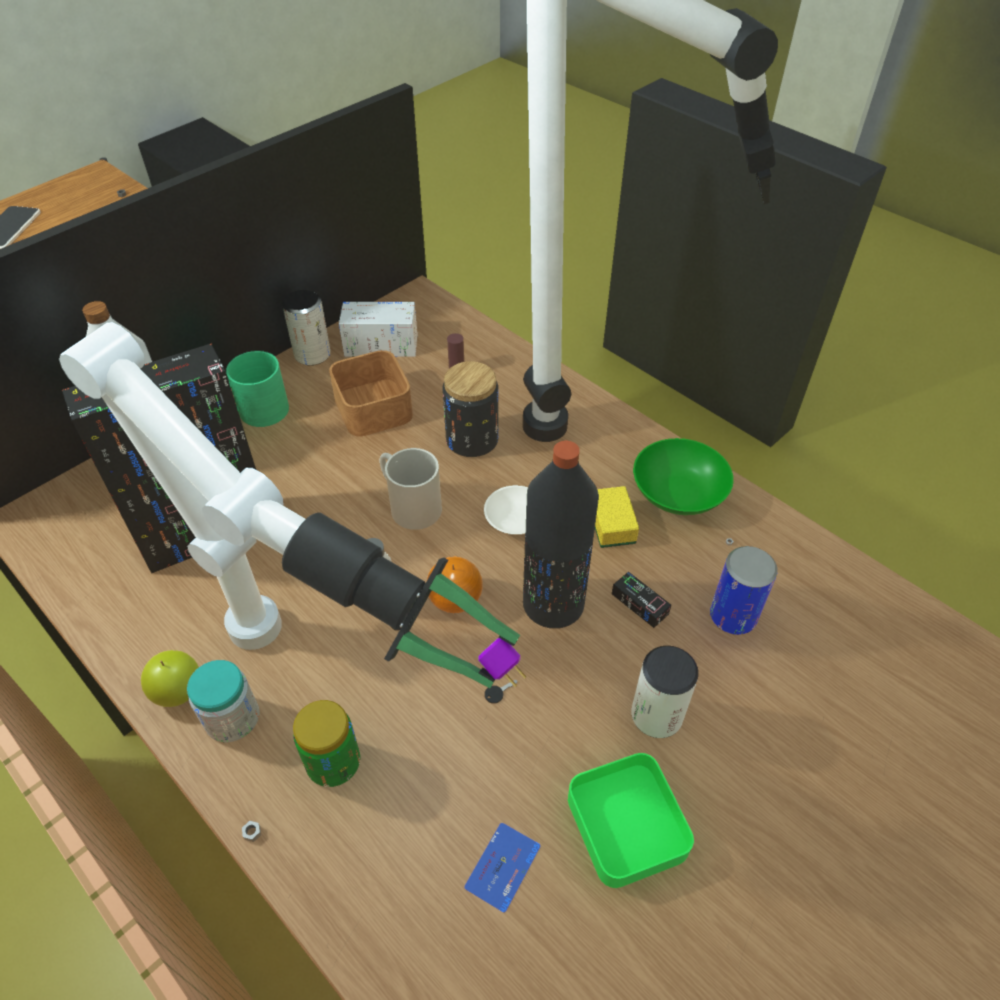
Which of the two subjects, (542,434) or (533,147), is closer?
(533,147)

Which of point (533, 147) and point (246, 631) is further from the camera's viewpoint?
point (246, 631)

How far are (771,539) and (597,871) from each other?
1.867ft

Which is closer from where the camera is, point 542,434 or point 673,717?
point 673,717

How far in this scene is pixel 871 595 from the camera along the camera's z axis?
1235mm

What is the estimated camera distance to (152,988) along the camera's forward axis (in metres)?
0.762

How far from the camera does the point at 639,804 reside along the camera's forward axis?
3.394 feet

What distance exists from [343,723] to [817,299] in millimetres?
1596

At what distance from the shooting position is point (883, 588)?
48.95 inches

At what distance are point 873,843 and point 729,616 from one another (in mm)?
316

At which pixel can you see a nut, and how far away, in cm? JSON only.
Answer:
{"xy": [255, 834], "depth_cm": 100.4}

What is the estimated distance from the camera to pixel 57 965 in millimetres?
1575

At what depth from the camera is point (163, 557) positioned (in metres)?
1.248

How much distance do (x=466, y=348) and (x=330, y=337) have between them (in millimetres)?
257

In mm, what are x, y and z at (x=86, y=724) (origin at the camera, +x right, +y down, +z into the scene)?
(-903, 490, 1884)

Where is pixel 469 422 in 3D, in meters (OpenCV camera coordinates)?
(-0.048, -0.121, 1.345)

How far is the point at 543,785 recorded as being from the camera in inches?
41.45

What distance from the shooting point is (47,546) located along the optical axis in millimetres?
1292

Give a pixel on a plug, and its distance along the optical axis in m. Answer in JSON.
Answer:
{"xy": [500, 660], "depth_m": 0.834}
